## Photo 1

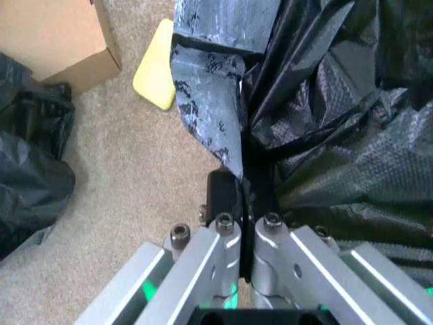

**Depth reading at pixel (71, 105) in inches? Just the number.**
14.1

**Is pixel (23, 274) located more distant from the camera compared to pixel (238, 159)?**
Yes

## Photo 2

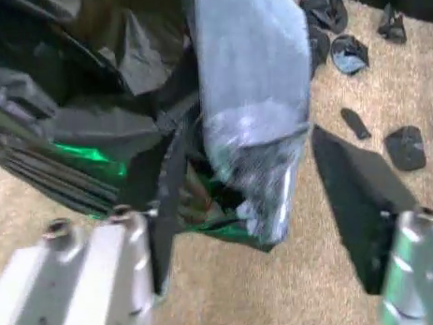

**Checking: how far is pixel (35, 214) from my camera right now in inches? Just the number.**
17.5

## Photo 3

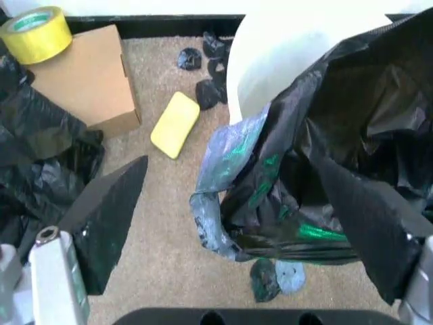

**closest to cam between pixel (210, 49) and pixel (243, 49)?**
pixel (243, 49)

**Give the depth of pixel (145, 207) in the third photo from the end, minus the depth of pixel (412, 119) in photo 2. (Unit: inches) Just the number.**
-5.7

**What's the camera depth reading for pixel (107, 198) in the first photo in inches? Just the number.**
14.1

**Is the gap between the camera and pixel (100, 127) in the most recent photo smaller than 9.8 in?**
No

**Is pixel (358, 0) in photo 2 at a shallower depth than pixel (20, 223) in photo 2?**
No

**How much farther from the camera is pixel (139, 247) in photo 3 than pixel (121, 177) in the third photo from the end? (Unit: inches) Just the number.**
3.2

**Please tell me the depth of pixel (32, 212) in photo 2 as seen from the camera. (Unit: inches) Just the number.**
17.5

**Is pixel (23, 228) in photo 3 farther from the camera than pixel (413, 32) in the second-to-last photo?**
No

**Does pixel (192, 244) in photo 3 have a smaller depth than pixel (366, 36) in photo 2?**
Yes

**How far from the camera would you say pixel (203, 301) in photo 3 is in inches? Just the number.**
16.8

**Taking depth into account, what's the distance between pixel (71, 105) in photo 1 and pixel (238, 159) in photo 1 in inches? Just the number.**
13.9

